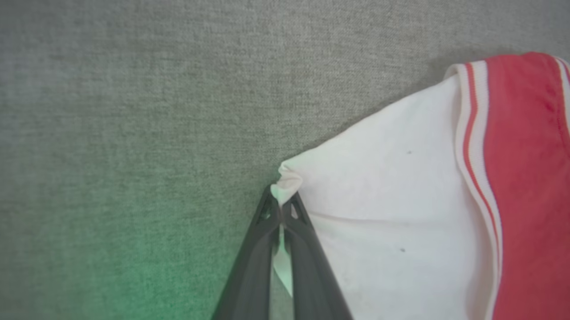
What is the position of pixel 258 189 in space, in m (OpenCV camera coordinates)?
(-0.010, 0.014, 0.089)

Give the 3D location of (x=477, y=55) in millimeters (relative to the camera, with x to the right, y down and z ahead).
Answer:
(107, -54, 114)

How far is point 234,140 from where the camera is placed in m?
0.085

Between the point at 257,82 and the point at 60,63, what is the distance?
0.068 m

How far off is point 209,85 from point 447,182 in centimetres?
12.6

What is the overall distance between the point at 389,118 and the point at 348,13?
2.02 inches

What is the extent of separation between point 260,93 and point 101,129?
0.058 m

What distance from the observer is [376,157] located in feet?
0.341

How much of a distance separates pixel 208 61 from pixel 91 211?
6.9 cm

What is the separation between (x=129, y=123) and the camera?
77 mm

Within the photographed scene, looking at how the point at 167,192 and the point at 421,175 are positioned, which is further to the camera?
the point at 421,175

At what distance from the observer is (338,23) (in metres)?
0.094

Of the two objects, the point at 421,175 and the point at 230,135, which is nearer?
the point at 230,135

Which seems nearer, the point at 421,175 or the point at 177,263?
the point at 177,263

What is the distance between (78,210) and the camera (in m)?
0.074

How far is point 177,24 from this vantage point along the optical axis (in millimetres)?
80

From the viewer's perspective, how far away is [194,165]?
0.082 metres

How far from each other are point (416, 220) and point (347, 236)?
0.139 feet

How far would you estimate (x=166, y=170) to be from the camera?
0.080 m

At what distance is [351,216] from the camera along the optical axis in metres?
0.102

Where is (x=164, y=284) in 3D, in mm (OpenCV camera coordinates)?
(-45, 50, 82)
